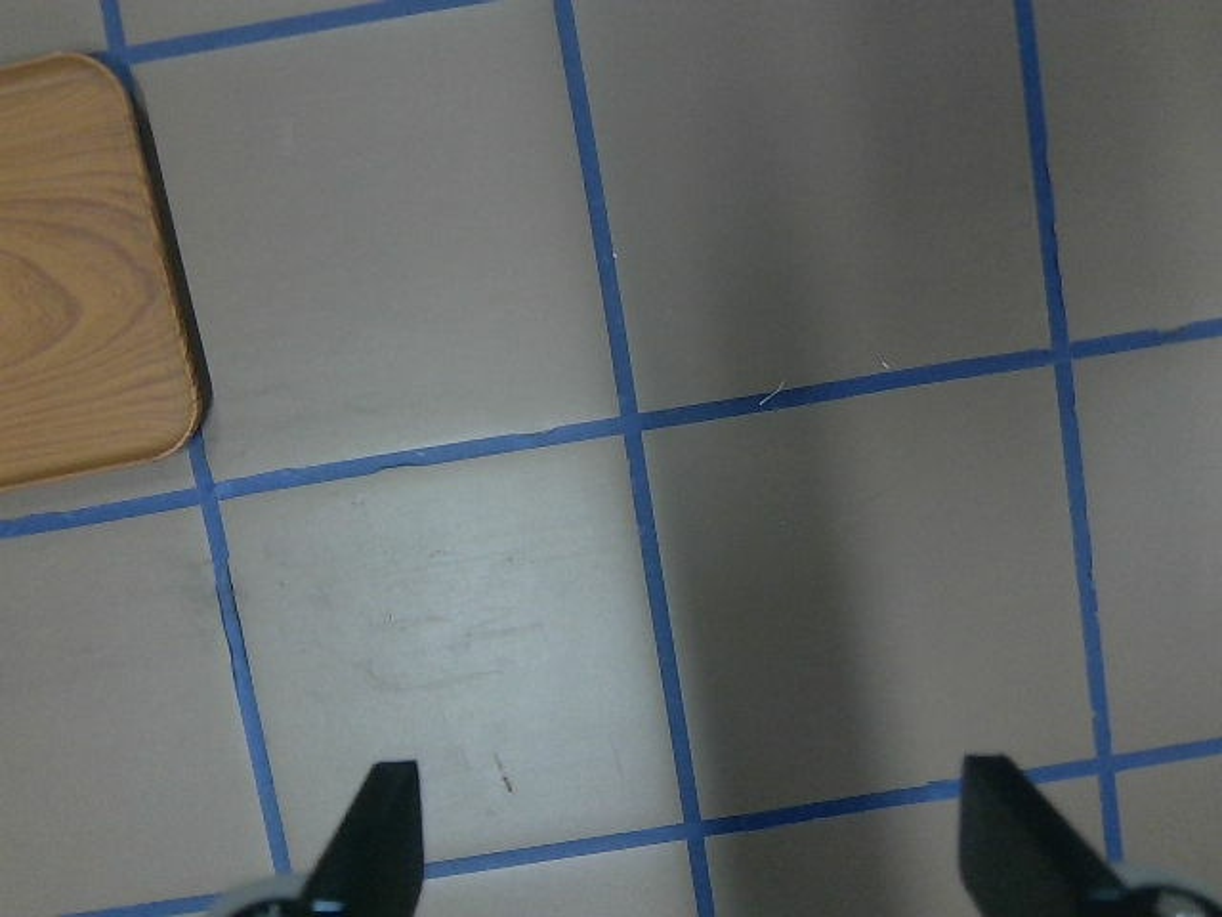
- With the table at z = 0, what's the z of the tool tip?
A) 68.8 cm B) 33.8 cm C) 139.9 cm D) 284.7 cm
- B)
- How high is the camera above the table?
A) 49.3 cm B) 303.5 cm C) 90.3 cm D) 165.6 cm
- A)
